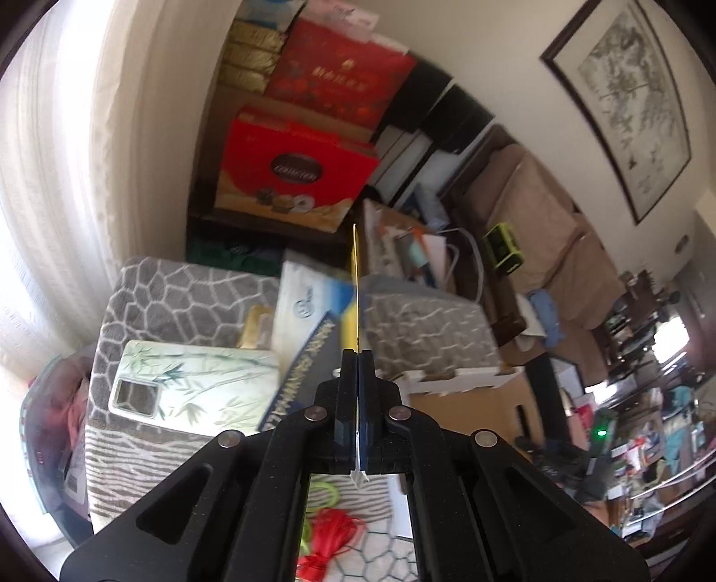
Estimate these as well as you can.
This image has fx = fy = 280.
When the surface at column 376, row 321 and the surface at column 403, row 166 are compared by distance to the camera, the closer is the surface at column 376, row 321.
The vector from the surface at column 227, row 308 to the surface at column 355, row 209 has a length of 59.0cm.
The range from the camera to the surface at column 227, row 308 is 27.6cm.
Straight-line distance, the surface at column 376, row 321 to the surface at column 465, row 321: 20.1cm.
Along the viewing axis, the surface at column 355, row 209 lies beyond the surface at column 282, row 95 by 31.3cm.
The distance between the lens and the surface at column 333, row 196 is 62.5cm.
The depth of the surface at column 465, row 321 is 47.1cm.
